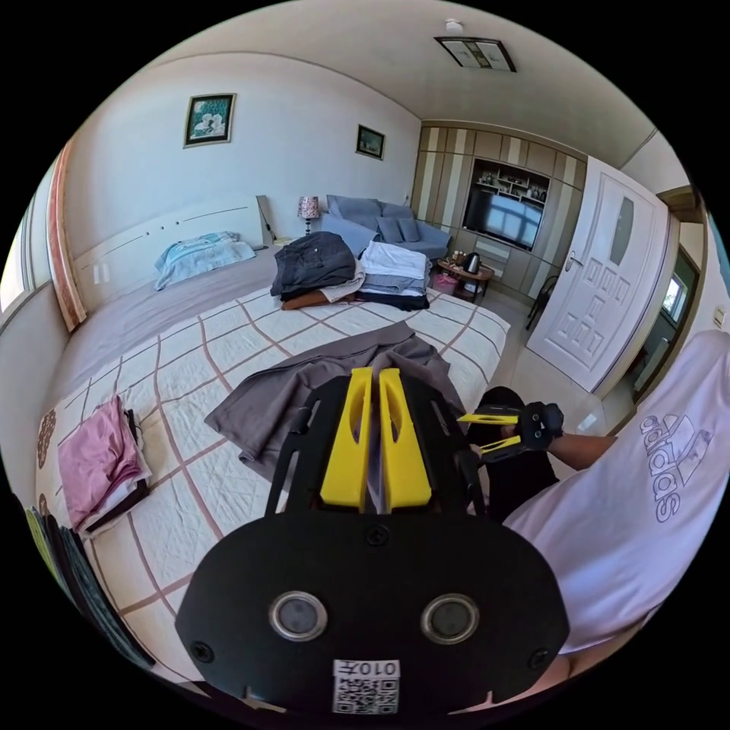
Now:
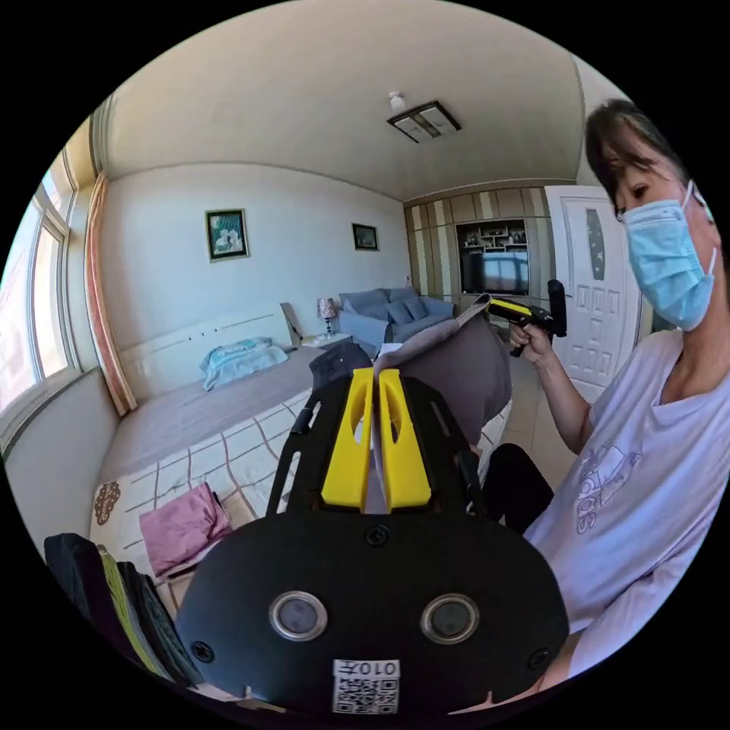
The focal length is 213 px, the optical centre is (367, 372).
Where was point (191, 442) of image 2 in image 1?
[126, 349]
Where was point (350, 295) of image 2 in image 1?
[339, 198]
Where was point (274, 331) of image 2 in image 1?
[244, 226]
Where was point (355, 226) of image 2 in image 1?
[362, 128]
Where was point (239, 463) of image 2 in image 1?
[168, 371]
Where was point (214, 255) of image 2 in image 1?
[189, 140]
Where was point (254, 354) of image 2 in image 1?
[216, 248]
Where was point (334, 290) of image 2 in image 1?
[321, 189]
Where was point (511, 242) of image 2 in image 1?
[528, 195]
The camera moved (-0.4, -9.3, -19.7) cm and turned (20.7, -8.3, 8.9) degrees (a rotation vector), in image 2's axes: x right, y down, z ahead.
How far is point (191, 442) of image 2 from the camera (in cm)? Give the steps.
Same point in image 1: (126, 349)
Lens distortion: too large to triangulate
Estimated depth ≈ 82.5 cm
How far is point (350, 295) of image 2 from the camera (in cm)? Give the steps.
Same point in image 1: (339, 198)
Lens distortion: too large to triangulate
Estimated depth ≈ 292.3 cm
